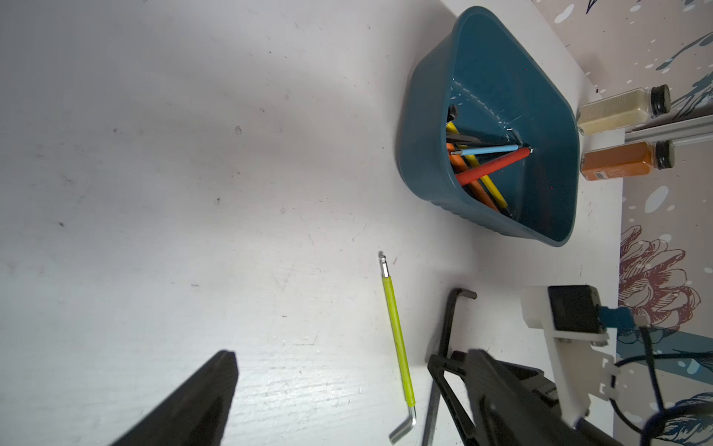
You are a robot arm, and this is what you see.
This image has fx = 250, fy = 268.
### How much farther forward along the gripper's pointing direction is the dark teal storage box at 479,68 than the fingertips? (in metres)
Something like 0.233 metres.

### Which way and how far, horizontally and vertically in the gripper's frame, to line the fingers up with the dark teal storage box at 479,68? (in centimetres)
Move 13.2 centimetres to the right and 10.0 centimetres up.

